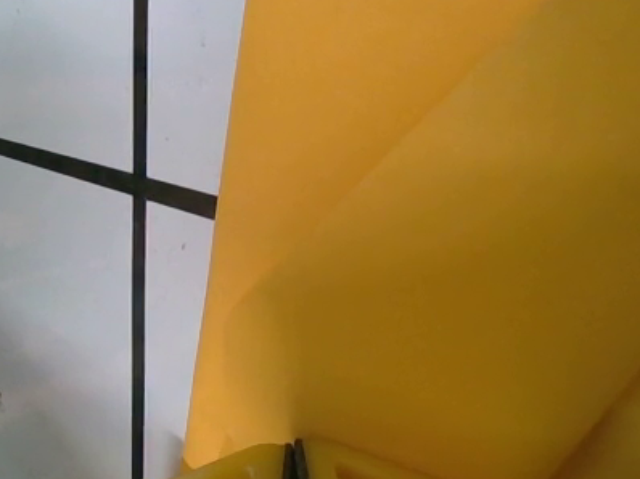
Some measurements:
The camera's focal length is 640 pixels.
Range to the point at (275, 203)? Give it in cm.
9.0 cm

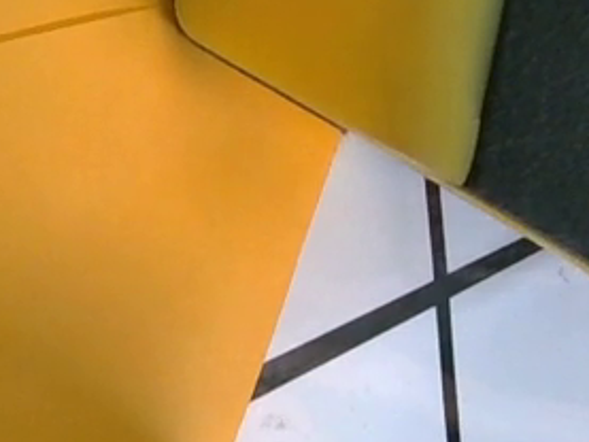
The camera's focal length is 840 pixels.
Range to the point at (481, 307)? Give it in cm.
14.6 cm

